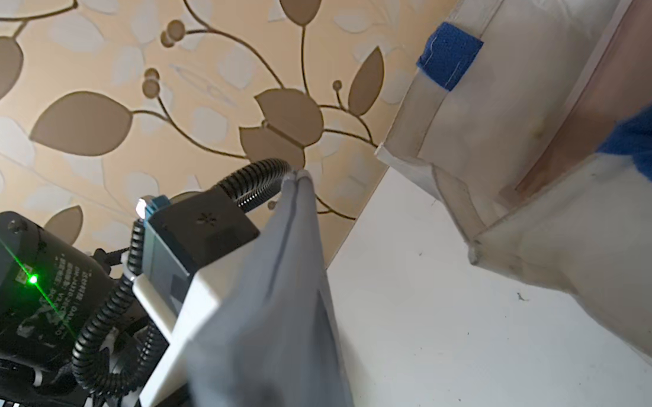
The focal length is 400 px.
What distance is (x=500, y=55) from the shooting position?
1.094 ft

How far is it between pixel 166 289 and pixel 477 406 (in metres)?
0.40

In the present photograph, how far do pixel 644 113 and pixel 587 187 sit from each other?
0.04 metres

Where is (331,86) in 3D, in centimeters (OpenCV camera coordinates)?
(0.4, -19.1, 73.6)

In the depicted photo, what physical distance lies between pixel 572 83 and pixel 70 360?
1.253 ft

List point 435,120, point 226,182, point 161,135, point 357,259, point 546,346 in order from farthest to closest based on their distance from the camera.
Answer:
1. point 357,259
2. point 161,135
3. point 546,346
4. point 435,120
5. point 226,182

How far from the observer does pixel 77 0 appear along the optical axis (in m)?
0.55

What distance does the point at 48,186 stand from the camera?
607 millimetres

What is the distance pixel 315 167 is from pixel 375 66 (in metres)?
0.20

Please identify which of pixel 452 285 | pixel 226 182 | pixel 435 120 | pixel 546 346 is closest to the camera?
pixel 226 182

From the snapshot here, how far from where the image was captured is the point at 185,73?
2.090 feet

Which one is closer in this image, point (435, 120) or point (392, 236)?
point (435, 120)

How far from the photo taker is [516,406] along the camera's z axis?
15.54 inches

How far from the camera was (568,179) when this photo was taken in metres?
0.20

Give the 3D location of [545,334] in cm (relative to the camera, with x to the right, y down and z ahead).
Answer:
(20.7, 11.9, 40.6)

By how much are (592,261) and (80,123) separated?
2.176 feet

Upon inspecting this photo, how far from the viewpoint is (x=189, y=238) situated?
13.0cm

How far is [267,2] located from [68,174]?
1.370 ft

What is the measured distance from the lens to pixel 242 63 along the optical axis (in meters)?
0.67

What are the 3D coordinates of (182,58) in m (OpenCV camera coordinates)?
(-0.231, -0.215, 0.628)

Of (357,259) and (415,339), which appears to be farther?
(357,259)

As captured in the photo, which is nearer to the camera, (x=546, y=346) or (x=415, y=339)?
(x=546, y=346)

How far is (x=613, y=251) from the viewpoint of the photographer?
229 millimetres
